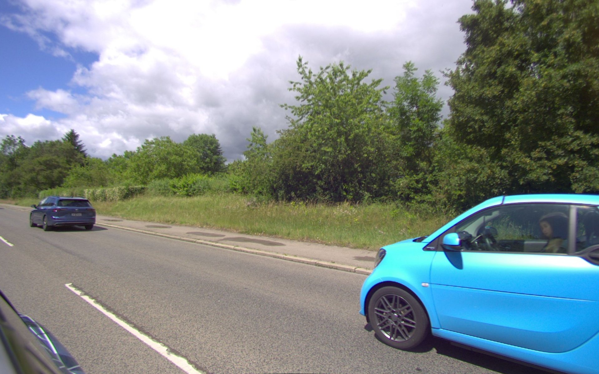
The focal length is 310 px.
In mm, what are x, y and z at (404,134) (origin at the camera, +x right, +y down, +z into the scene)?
(4723, -2176, 13401)

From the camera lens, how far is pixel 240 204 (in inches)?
748

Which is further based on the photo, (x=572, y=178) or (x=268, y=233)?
(x=268, y=233)

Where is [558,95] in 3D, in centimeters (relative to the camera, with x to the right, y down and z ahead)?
(637, -212, 751)

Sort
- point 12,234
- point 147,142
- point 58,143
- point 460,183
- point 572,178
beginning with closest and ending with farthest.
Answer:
1. point 572,178
2. point 460,183
3. point 12,234
4. point 147,142
5. point 58,143

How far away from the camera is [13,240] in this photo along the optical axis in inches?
391

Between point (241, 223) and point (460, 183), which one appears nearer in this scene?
point (460, 183)

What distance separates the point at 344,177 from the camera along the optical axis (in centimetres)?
1539

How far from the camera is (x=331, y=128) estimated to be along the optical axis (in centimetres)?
1480

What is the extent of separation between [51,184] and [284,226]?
194ft

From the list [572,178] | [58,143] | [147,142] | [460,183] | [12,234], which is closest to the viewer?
[572,178]

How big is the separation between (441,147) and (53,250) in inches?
500

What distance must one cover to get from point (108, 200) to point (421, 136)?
32.6 metres

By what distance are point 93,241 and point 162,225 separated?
18.3 ft

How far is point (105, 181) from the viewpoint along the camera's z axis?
4331cm

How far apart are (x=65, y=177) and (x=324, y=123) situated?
5718 cm

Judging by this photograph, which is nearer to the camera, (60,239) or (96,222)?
(60,239)

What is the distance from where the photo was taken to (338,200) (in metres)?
15.3

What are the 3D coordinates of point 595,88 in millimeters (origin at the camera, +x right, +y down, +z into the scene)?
(7314, -2301, 7572)

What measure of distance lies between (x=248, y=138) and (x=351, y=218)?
29.8 ft

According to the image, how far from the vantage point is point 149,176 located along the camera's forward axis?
37.5 metres

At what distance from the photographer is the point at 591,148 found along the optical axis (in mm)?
7939

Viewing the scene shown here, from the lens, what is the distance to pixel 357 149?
13.7 meters
